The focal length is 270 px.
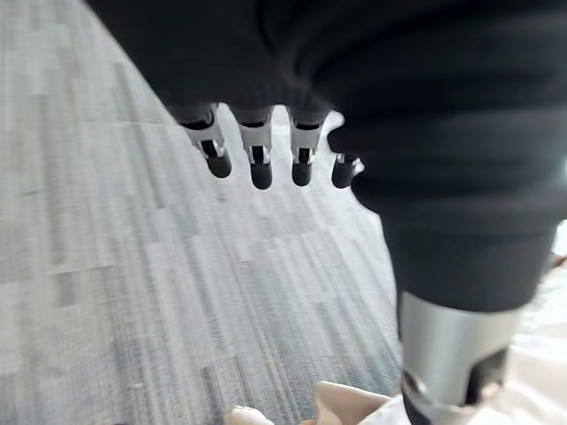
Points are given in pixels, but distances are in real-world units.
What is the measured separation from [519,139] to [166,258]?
0.692 m

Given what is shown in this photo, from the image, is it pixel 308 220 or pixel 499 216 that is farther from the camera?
pixel 308 220

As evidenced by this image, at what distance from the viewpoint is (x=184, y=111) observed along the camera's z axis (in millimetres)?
102

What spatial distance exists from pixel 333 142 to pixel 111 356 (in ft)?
2.090

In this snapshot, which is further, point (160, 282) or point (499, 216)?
point (160, 282)

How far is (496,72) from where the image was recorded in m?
0.041

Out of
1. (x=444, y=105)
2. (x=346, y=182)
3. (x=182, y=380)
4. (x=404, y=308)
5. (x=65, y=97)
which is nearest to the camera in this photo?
(x=444, y=105)

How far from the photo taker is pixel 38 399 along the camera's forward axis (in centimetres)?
44.1

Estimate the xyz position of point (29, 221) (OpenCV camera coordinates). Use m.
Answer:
(-0.540, 0.002, 0.549)

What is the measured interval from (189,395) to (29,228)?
0.470 m

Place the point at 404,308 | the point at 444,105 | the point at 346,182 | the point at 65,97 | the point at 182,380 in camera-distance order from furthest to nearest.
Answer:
the point at 65,97, the point at 182,380, the point at 346,182, the point at 404,308, the point at 444,105

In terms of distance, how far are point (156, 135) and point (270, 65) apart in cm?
82.6

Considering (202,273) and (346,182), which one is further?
(202,273)

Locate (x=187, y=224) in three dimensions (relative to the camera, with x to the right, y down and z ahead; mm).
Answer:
(-271, 9, 701)

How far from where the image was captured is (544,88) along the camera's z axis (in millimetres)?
41

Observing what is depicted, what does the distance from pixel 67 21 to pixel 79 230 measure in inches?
28.90

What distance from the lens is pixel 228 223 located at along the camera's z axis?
753 mm

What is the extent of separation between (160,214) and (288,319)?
423 millimetres

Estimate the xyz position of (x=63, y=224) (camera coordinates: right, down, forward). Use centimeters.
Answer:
(-48.8, 0.7, 57.3)

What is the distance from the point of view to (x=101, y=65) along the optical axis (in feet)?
2.609

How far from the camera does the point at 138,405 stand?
1.624ft

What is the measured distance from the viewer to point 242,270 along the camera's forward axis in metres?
0.708

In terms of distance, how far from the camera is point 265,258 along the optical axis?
29.66 inches
